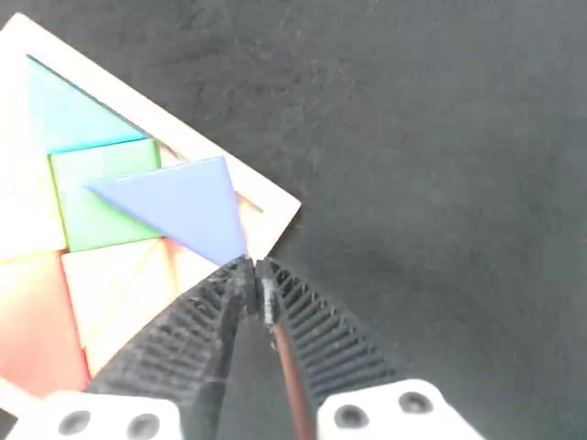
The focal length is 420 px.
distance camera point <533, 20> roughly 169 mm
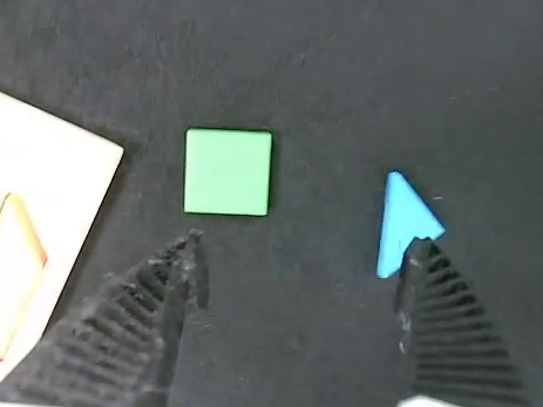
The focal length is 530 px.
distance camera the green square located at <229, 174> roughly 226 mm
